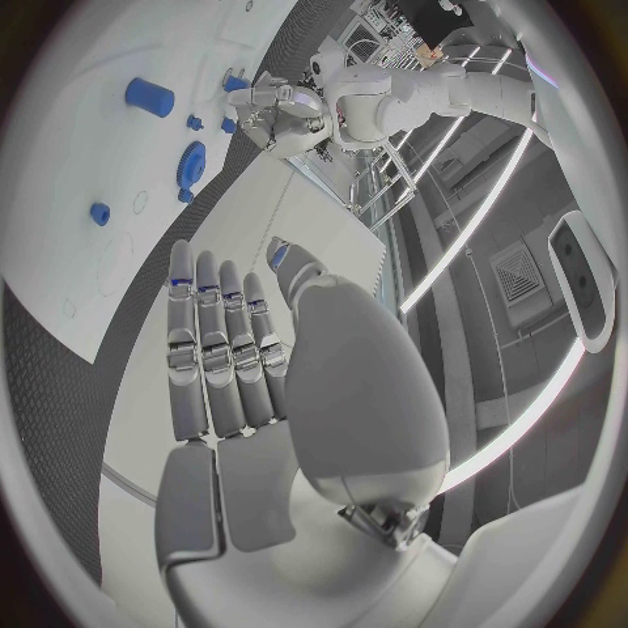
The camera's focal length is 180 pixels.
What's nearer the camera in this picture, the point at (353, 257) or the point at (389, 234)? point at (353, 257)
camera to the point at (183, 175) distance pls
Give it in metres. 0.2
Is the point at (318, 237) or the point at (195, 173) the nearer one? point at (195, 173)
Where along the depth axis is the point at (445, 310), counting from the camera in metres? 2.0
